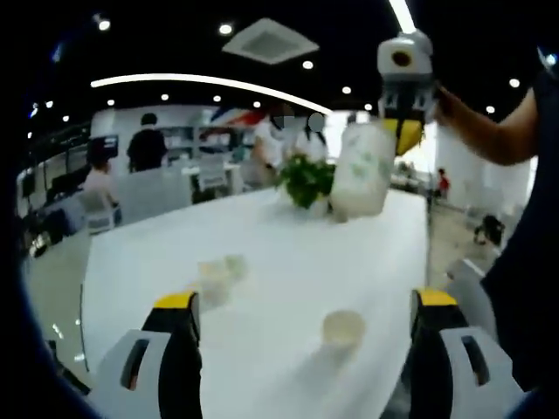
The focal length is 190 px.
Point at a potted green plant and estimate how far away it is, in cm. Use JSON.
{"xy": [305, 179], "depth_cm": 79.5}
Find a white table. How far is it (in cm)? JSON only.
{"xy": [262, 227], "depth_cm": 80.0}
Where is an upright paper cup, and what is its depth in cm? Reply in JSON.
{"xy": [342, 330], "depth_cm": 24.2}
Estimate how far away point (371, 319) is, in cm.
35.2
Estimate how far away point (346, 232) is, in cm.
79.1
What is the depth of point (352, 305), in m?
0.399
